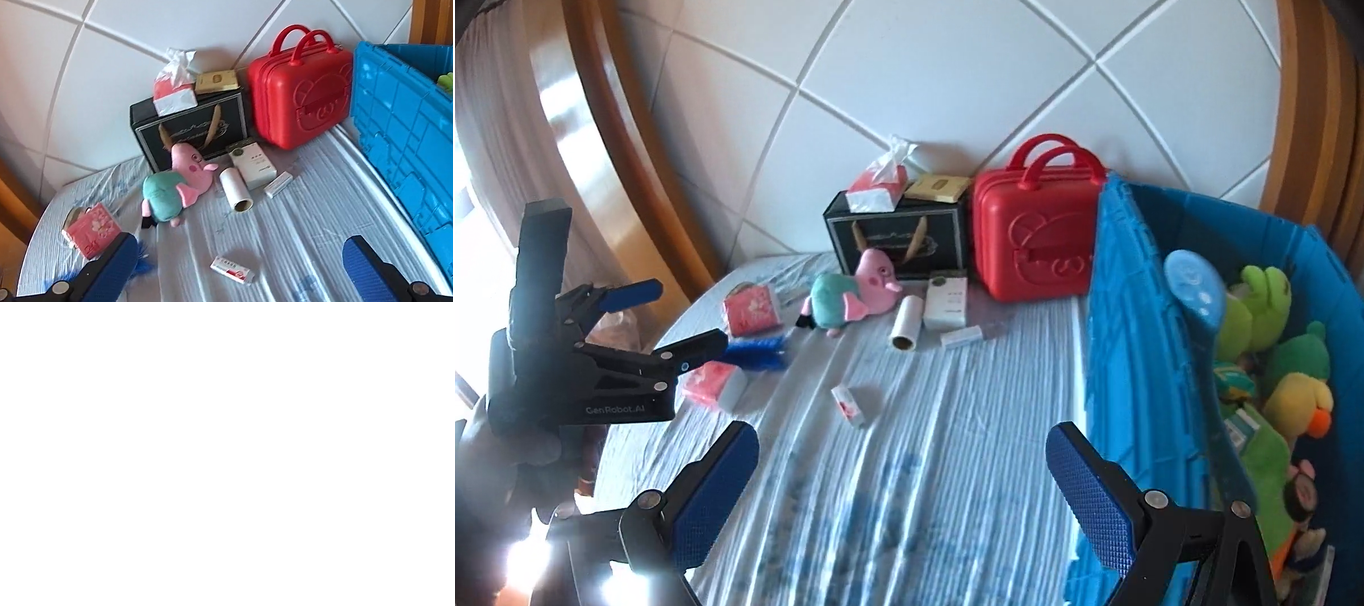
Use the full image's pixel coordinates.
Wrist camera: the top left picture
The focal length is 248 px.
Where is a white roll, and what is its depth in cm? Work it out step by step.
Position in the image: (236, 190)
Opposite edges: (225, 168), (244, 211)
Size in pixels = √((244 - 225)² + (211 - 168)²) = 47 px
True size ≈ 10.4 cm
Distance = focal length × true size / size in pixels = 248 × 10.4 / 47 = 54.9 cm
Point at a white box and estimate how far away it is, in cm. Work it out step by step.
Position in the image: (252, 164)
Opposite edges: (239, 171), (266, 155)
Size in pixels = √((266 - 239)² + (171 - 155)²) = 31 px
True size ≈ 7.5 cm
Distance = focal length × true size / size in pixels = 248 × 7.5 / 31 = 60.0 cm
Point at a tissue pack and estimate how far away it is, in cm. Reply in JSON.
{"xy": [174, 89], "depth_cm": 45.9}
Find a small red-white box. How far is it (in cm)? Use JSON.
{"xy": [232, 269], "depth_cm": 42.5}
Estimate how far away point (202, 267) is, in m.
0.440
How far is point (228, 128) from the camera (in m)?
0.580
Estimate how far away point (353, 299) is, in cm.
35.3
